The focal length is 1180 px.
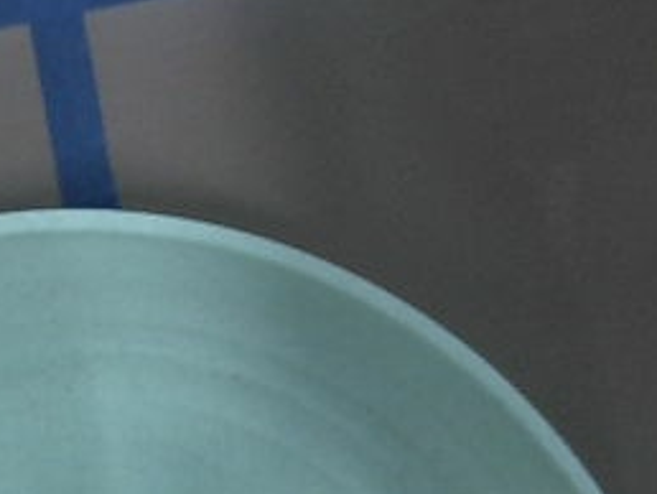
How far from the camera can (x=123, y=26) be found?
21.5 centimetres

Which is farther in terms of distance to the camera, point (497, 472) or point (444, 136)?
point (444, 136)

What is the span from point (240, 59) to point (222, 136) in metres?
0.01

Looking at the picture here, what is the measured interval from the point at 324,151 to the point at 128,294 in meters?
0.04

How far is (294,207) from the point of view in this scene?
0.21 meters

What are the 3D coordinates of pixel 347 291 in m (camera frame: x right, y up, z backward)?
(0.003, -0.007, -0.187)

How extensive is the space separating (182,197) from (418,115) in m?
0.04

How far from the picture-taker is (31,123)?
0.21 meters

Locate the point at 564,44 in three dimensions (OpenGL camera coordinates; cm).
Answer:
(4.1, 3.5, -22.0)

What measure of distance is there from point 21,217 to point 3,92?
3.7 centimetres

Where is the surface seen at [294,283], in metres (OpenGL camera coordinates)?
(-0.006, -0.006, -0.190)

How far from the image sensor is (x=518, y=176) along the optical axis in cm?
21.8

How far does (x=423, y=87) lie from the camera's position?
21.8cm

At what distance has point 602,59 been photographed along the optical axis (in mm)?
220

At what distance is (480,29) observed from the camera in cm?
21.9

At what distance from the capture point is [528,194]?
8.56 inches

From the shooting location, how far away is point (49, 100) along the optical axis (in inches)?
8.38

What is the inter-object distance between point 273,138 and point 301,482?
6.2 cm

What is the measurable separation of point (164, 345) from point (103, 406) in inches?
0.62

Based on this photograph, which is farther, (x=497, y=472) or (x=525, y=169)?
(x=525, y=169)
